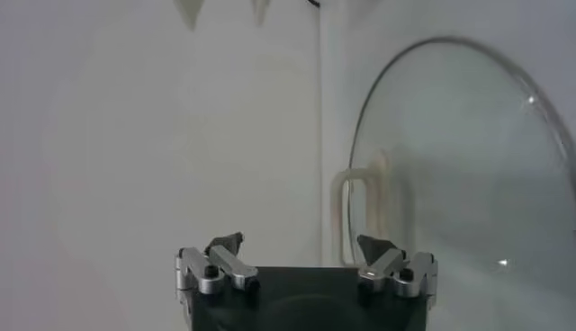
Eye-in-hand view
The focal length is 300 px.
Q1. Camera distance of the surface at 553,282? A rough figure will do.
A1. 6 inches

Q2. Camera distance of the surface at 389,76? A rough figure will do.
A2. 12 inches

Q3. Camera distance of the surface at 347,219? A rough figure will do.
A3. 17 inches

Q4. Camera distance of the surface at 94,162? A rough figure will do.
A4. 21 inches

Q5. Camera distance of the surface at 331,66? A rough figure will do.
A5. 19 inches

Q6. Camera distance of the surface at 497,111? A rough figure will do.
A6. 7 inches

